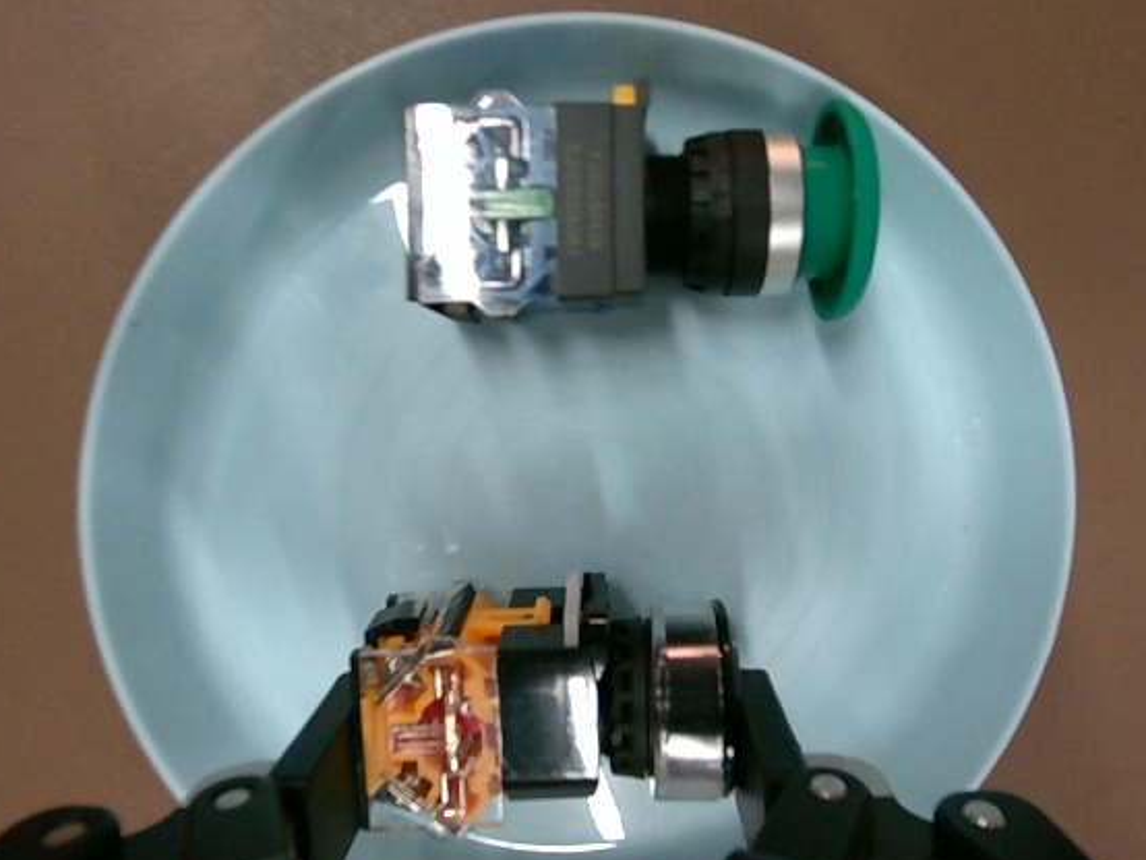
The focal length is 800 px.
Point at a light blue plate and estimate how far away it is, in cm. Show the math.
Pixel: (313, 449)
Edge pixels: (93, 398), (1065, 420)
Apparent size = √((1065 − 93)² + (420 − 398)²) = 972 px
Actual size ≈ 17.9 cm
Distance from the camera = focal length × actual size ÷ apparent size = 800 × 17.9 ÷ 972 = 14.7 cm
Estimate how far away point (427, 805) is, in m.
0.138
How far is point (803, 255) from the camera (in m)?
0.139
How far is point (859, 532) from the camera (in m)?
0.171
